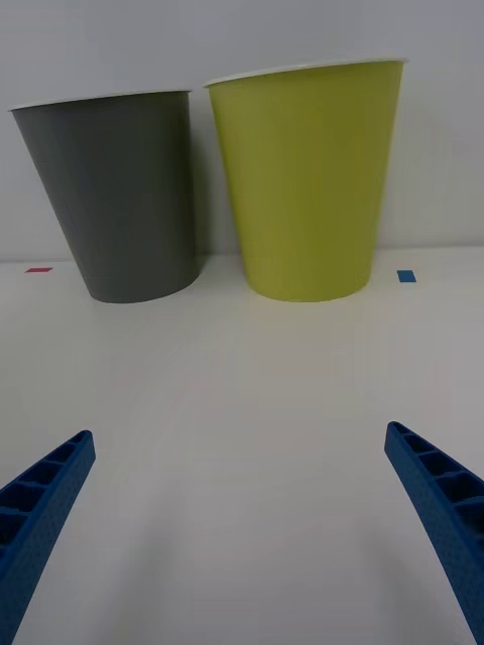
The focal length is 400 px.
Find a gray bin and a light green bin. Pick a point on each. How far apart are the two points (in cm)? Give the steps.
Gray bin: at (126, 191), depth ≈ 42.1 cm
Light green bin: at (308, 181), depth ≈ 38.1 cm
Difference in the image plane ≈ 18.7 cm
Depth difference = 42.1 − 38.1 = 4.0 cm
Total distance = √(difference in the image plane² + depth difference²) = √(18.7² + 4.0²) = 19.1 cm
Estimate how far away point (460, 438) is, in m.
0.261
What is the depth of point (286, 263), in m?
0.436
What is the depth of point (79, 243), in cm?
46.0
